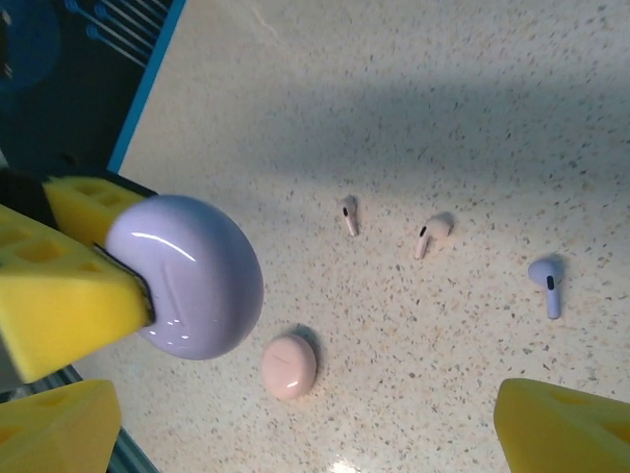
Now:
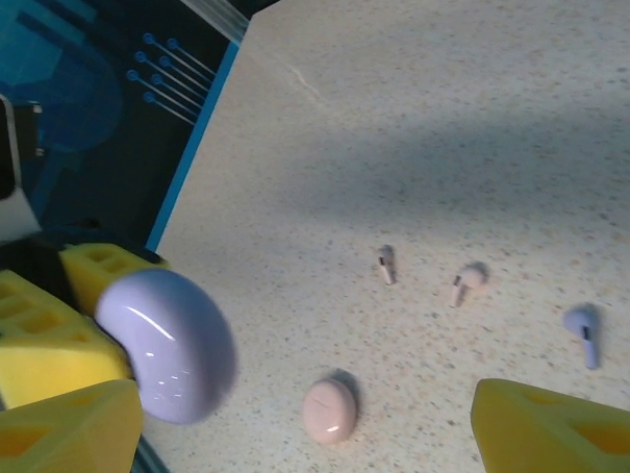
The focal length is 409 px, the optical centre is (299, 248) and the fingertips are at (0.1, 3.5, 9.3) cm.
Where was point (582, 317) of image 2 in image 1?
[547, 267]
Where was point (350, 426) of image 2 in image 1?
[310, 381]
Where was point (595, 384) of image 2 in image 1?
[555, 334]
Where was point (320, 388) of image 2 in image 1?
[279, 343]
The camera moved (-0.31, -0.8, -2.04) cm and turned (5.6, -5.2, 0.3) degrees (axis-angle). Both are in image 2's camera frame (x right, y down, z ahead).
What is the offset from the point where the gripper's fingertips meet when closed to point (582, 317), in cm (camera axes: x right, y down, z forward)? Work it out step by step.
In image 1: (547, 267)
Lens distortion: small
Corrected for the turn = (547, 267) rotated by (-5.6, 5.2, -0.3) degrees = (604, 308)
Parallax in x = 604 − 582 = 22 px
Pixels from centre = 604 − 299 = 305 px
Depth = (focal length × move right − pixels from centre × move ahead) / parallax = (409 × (-0.31) − 305 × (-2.04)) / 22 = (-126.79 − (-622.2)) / 22 = 495.41 / 22 = 22.5 cm
Right of the camera ≈ 15.8 cm
Down from the camera ≈ 3.9 cm
Offset = (right, down, depth) − fingertips = (15.8, 3.9, 22.5) − (0.1, 3.5, 9.3) = (15.7, 0.4, 13.2) cm
Between the fingers? no
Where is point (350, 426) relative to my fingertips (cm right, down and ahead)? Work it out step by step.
In image 1: (310, 381)
Lens distortion: small
Corrected for the turn = (310, 381) rotated by (-5.6, 5.2, -0.3) degrees = (349, 428)
Parallax in y = 428 − 426 = 2 px, too small to triangulate
Depth ≈ 31.0 cm
Right of the camera = (x − centre x) × depth / focal length = (350 − 299) × 31.0 / 409 = 3.9 cm
Down from the camera = (y − centre y) × depth / focal length = (426 − 248) × 31.0 / 409 = 13.5 cm
Offset = (right, down, depth) − fingertips = (3.9, 13.5, 31.0) − (0.1, 3.5, 9.3) = (3.8, 10.0, 21.7) cm
Between the fingers? no
